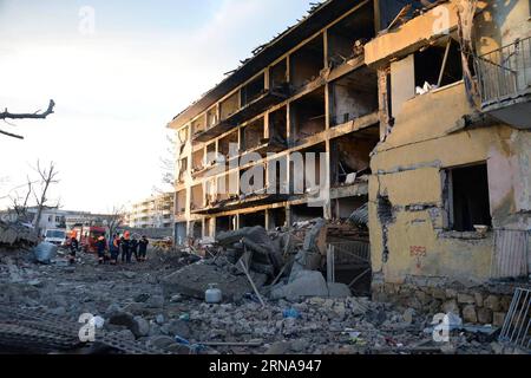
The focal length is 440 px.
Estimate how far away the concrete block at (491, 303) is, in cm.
792.4
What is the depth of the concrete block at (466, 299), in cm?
846.5
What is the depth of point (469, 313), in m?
8.328
